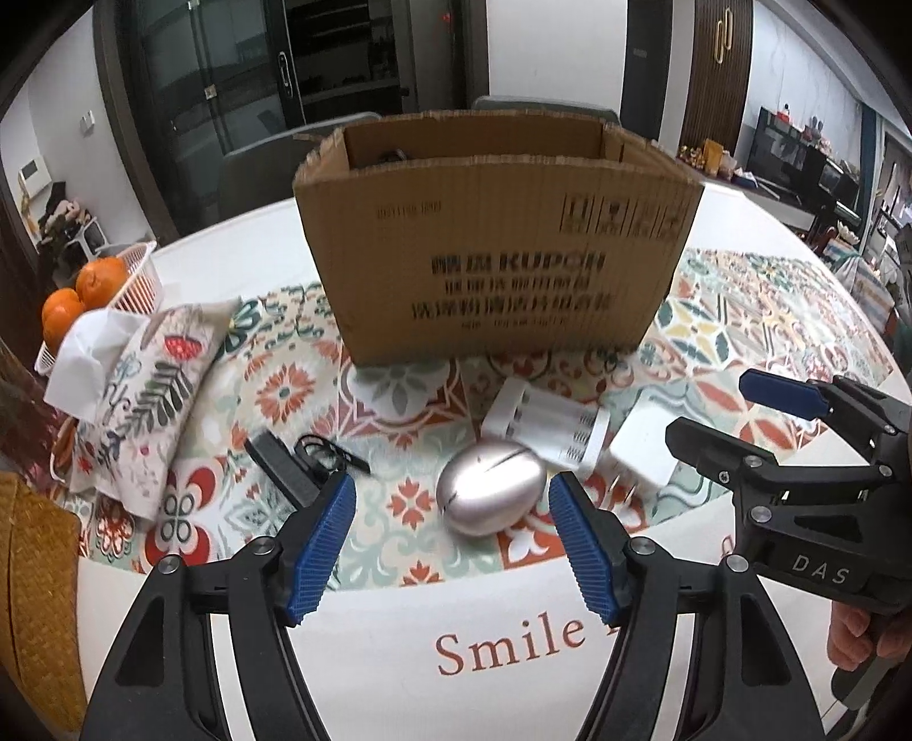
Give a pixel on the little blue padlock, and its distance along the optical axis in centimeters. No little blue padlock in view, so I can't say.
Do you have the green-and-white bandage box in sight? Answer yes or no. no
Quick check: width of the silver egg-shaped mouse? 6.1 cm wide.
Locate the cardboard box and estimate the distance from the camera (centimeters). (502, 251), 18.0 cm
